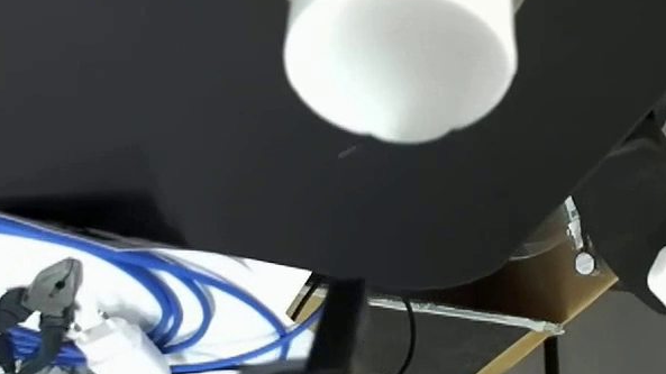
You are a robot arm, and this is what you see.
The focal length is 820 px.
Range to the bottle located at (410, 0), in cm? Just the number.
13.3
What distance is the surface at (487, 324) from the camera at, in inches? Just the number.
41.9
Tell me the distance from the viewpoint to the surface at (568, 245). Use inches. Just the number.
41.5
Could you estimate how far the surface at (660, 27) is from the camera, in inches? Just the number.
11.5
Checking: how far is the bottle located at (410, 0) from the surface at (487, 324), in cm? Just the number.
97.5
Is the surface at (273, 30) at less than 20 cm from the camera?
Nope
